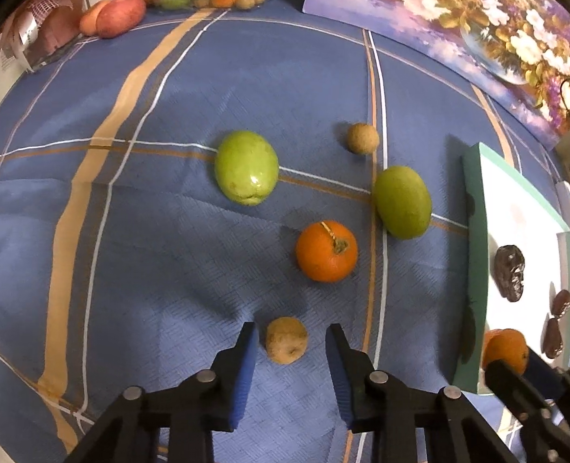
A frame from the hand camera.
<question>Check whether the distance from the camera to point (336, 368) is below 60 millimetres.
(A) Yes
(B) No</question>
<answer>(B) No</answer>
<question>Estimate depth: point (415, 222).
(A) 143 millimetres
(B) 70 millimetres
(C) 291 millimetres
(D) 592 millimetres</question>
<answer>(A) 143 millimetres</answer>
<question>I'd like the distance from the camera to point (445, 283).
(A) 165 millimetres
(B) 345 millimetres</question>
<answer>(A) 165 millimetres</answer>
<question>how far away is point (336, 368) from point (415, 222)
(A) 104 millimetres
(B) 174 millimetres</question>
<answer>(A) 104 millimetres</answer>
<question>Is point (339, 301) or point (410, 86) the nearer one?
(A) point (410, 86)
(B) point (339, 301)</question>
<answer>(B) point (339, 301)</answer>
